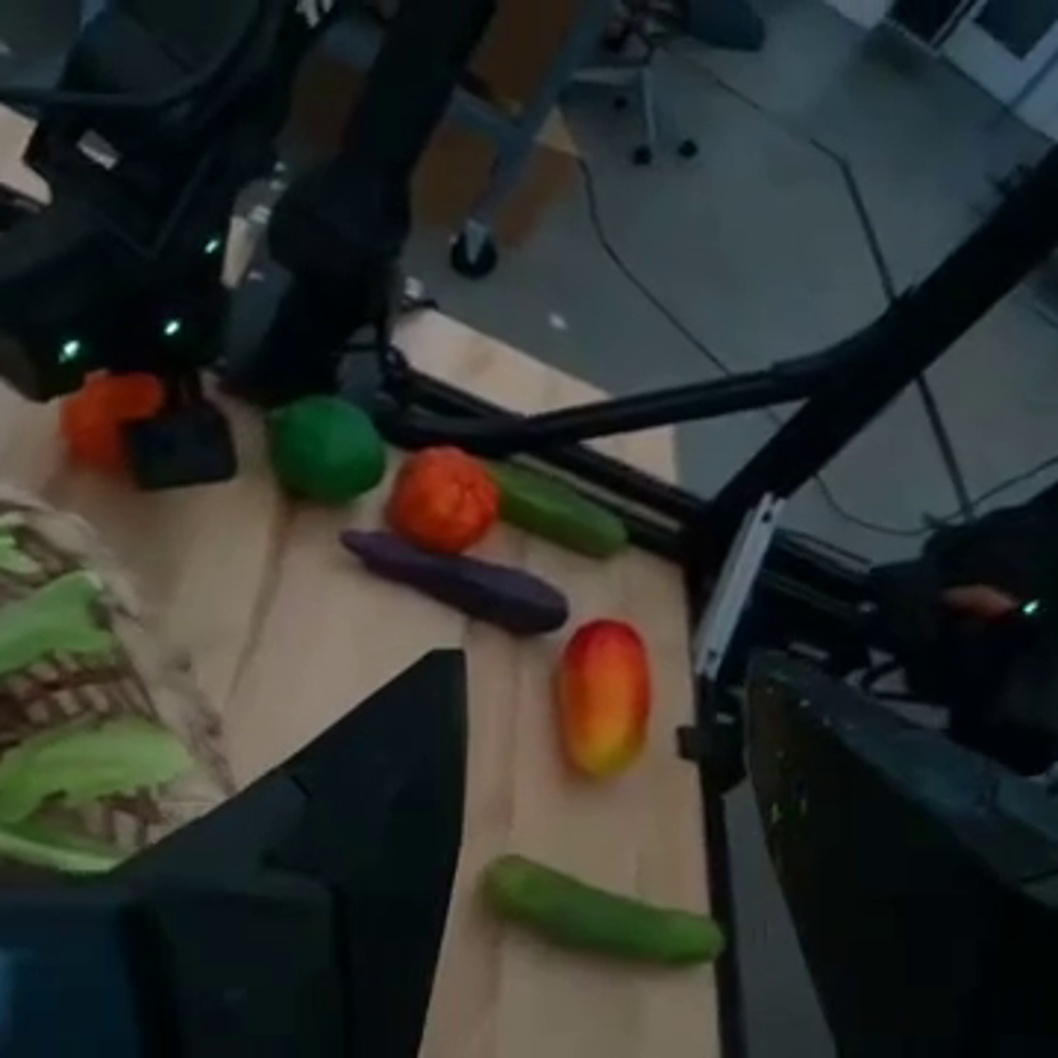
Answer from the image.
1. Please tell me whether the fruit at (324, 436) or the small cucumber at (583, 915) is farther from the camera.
My answer is the fruit.
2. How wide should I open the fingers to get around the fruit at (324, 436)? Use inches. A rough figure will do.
My estimate is 3 inches.
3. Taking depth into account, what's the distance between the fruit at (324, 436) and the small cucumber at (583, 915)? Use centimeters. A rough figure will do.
My estimate is 34 centimeters.
